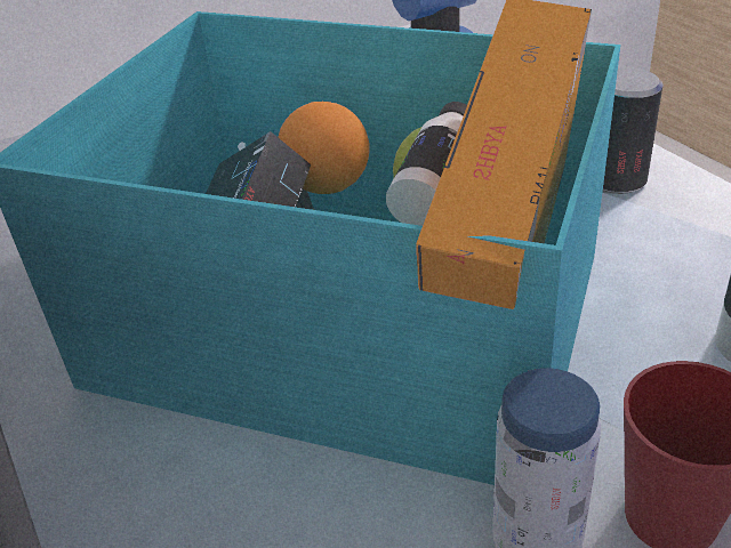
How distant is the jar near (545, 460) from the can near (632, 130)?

48.7 cm.

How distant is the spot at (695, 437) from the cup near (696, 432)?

0.5 cm.

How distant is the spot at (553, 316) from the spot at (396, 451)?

19.0 cm.

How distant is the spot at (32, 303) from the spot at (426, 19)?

65.0 cm.

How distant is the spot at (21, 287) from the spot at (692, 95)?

195.0 cm.

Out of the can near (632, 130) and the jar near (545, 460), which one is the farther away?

The can.

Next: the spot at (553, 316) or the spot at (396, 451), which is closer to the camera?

The spot at (553, 316).

